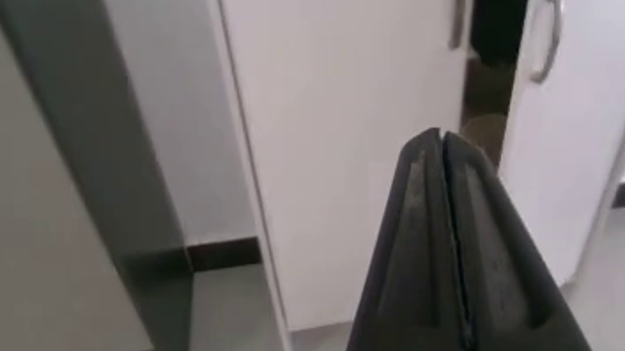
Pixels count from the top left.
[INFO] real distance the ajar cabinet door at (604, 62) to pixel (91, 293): 70.4 cm.
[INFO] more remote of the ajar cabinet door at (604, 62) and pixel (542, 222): Pixel (542, 222).
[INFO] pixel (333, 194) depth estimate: 71.6 cm.
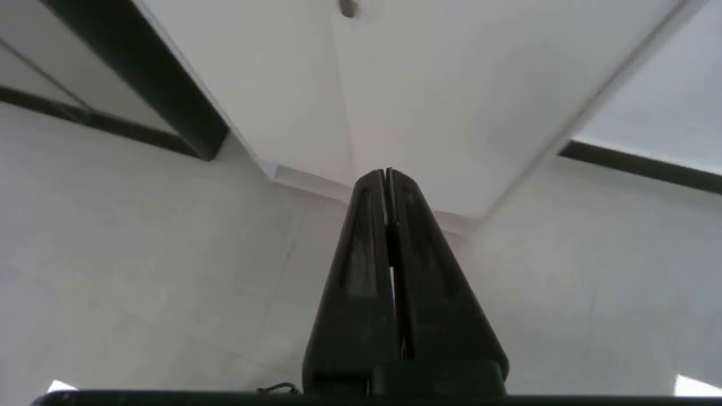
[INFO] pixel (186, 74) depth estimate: 85.9 cm.
